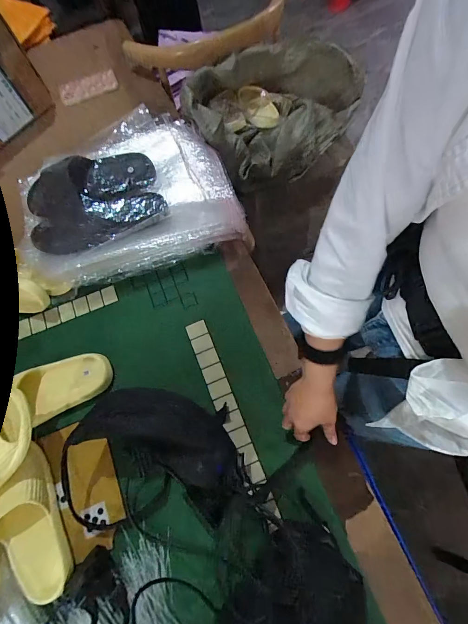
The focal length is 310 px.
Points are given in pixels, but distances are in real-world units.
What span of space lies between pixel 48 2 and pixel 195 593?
2432mm

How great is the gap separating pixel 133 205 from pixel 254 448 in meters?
0.50

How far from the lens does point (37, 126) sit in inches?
31.65

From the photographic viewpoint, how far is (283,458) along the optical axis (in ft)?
1.74

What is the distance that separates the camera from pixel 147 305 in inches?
24.58

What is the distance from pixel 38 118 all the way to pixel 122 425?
0.80 meters

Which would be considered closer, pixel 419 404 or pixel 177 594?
pixel 419 404

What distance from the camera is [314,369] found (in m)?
0.41

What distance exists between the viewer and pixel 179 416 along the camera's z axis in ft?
1.79

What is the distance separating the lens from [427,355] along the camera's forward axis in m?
0.32

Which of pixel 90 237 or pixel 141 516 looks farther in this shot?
pixel 90 237

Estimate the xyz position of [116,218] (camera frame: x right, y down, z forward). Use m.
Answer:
(-0.222, -0.176, 0.588)

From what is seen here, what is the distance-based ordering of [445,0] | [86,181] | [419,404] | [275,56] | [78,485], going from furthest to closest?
[275,56] > [86,181] > [78,485] > [419,404] > [445,0]

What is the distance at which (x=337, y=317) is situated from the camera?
13.87 inches

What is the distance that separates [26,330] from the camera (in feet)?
2.02

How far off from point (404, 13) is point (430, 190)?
1939mm

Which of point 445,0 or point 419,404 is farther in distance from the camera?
point 419,404

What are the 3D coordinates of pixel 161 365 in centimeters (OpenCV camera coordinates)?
(-13.8, 10.2, 58.9)

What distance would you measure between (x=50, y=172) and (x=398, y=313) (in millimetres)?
683

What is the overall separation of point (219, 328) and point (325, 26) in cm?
175.3

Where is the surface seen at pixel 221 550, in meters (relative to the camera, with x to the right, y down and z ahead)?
(-0.019, 0.364, 0.472)

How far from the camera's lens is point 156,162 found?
664mm

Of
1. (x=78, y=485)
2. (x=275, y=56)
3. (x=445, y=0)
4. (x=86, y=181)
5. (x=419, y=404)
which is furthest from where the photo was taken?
(x=275, y=56)
